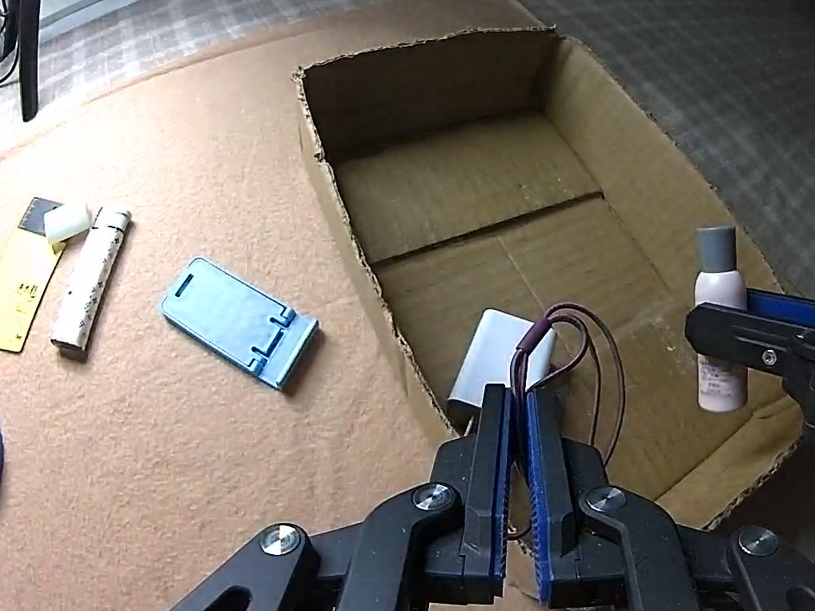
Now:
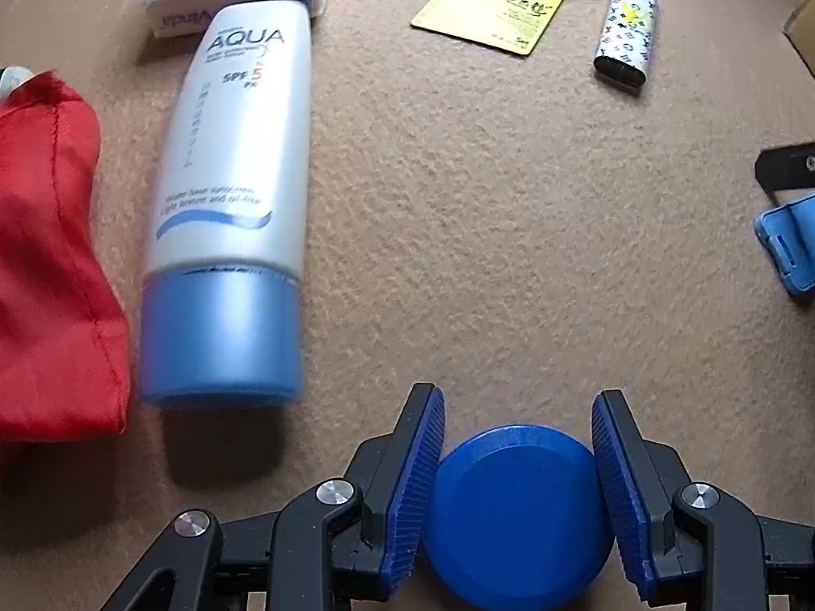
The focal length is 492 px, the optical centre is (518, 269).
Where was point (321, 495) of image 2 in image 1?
on the gripper
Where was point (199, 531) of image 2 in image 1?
on the gripper
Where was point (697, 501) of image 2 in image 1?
on the gripper
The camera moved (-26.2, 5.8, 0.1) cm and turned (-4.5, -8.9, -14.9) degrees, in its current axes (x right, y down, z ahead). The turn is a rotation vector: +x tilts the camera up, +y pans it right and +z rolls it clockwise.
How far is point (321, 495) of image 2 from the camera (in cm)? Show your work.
Match in image 1: it moves with the camera, so can't triangulate
Depth: about 7.6 cm
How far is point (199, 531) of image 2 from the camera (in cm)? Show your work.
Match in image 1: it moves with the camera, so can't triangulate
Depth: about 6.2 cm
